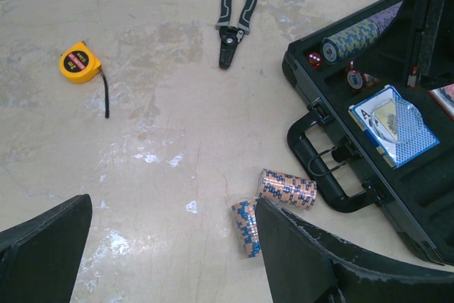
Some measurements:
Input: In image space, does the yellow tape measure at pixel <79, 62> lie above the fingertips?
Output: Yes.
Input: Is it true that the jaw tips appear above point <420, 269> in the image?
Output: Yes.
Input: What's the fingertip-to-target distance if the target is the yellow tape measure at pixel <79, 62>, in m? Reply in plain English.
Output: The distance separating the yellow tape measure at pixel <79, 62> from the fingertips is 0.396 m.
